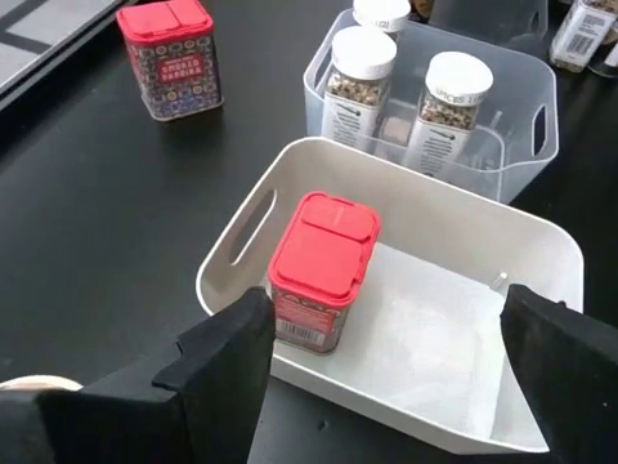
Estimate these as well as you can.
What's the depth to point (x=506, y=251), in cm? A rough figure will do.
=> 27 centimetres
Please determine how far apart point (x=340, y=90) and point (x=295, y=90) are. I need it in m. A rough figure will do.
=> 0.14 metres
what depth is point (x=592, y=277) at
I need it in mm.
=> 320 millimetres
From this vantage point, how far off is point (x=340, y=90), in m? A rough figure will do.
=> 0.30 metres
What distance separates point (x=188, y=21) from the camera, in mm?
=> 339 millimetres
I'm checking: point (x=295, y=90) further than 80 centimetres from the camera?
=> no
